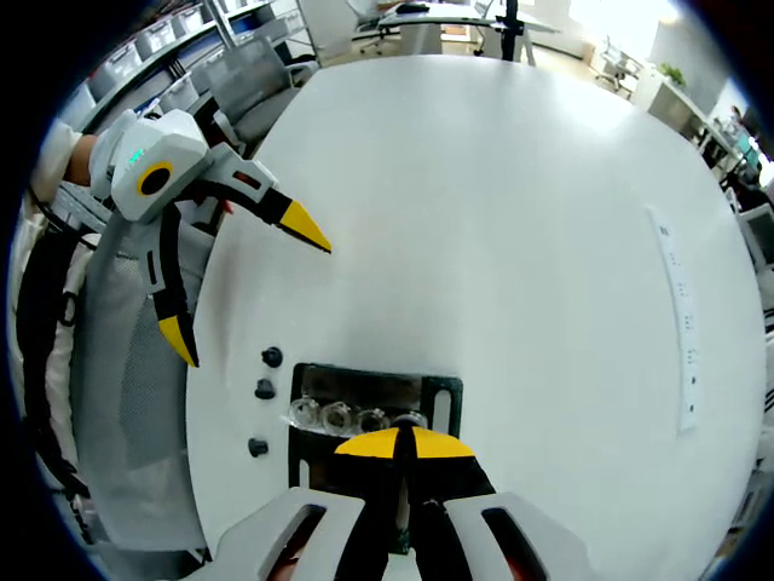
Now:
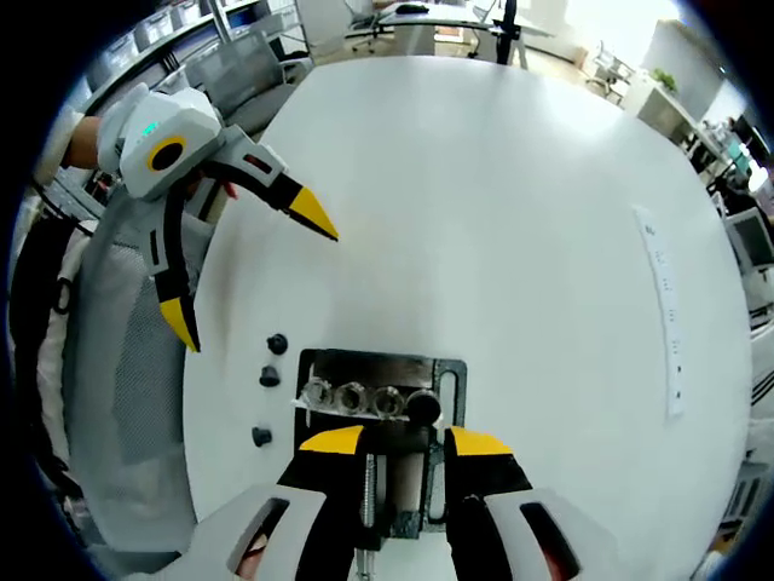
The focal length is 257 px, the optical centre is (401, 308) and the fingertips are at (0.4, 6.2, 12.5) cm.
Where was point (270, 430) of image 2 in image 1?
[267, 442]
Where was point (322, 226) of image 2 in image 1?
[314, 240]
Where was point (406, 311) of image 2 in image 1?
[404, 324]
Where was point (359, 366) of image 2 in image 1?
[349, 384]
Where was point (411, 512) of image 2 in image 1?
[403, 530]
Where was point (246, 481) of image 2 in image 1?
[244, 489]
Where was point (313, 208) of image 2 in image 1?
[304, 222]
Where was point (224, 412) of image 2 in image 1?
[223, 422]
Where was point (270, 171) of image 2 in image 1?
[259, 187]
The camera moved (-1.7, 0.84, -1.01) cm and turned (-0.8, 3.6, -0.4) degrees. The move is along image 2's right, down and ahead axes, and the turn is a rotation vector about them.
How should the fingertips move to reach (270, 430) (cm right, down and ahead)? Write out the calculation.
Same point in image 1: (267, 442)
Lens distortion: too large to triangulate
Depth by eye: about 19.3 cm
Right of the camera: about -11.8 cm
Down from the camera: about 11.1 cm
Offset = (right, down, depth) - fingertips = (-11.8, 11.1, 19.3) - (0.4, 6.2, 12.5) = (-12.2, 4.9, 6.8) cm
Between the fingers? no
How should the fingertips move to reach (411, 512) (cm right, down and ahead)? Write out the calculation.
Same point in image 1: (403, 530)
Lens distortion: too large to triangulate
Depth by eye: about 14.9 cm
Right of the camera: about 0.8 cm
Down from the camera: about 15.4 cm
Offset = (right, down, depth) - fingertips = (0.8, 15.4, 14.9) - (0.4, 6.2, 12.5) = (0.4, 9.2, 2.4) cm
Between the fingers? no
